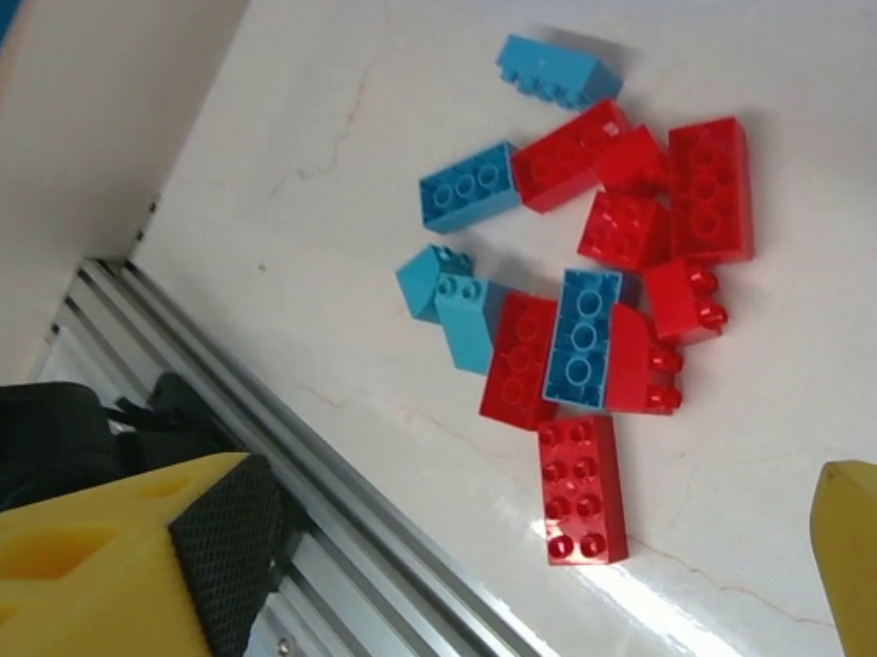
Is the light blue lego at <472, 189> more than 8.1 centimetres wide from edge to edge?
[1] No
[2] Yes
1
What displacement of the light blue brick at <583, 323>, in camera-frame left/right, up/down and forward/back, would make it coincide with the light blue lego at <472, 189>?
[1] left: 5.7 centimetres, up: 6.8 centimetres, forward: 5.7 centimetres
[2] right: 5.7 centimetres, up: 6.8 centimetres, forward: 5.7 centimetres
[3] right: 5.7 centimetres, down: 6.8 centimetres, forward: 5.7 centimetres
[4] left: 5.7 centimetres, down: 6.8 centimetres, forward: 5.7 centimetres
1
